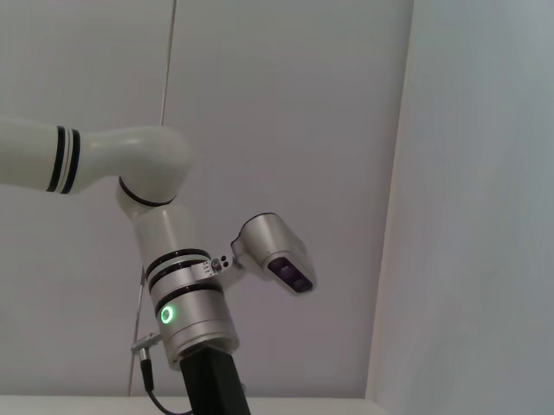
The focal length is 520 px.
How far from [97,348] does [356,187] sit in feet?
1.457

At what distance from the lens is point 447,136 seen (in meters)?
0.713

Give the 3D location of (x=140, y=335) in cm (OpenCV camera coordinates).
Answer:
(-20.1, 18.0, 74.6)

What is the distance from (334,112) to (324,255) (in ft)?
0.722

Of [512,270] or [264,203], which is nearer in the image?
[512,270]

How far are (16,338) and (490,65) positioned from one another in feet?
2.304

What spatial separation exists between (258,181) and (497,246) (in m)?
0.341

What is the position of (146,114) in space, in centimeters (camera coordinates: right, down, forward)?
(-18.8, -13.0, 72.5)

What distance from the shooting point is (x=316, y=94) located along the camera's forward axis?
0.790m

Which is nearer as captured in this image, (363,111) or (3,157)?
(3,157)

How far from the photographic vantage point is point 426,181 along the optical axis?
74.4cm

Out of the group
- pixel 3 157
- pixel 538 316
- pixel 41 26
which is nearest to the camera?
pixel 3 157

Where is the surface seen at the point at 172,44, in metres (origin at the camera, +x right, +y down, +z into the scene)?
(-0.152, -0.227, 0.728)

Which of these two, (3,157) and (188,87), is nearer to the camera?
(3,157)

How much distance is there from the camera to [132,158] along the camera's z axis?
40.2 cm

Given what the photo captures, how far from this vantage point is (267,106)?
2.529 ft

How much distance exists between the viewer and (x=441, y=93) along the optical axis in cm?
73.5

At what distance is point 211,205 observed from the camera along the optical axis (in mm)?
759

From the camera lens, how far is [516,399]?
54.3 centimetres

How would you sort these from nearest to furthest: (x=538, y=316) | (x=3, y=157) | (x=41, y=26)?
1. (x=3, y=157)
2. (x=538, y=316)
3. (x=41, y=26)

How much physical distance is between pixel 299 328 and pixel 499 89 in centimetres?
43.9

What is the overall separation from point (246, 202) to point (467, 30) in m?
0.382

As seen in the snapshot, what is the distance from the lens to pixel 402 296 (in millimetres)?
767
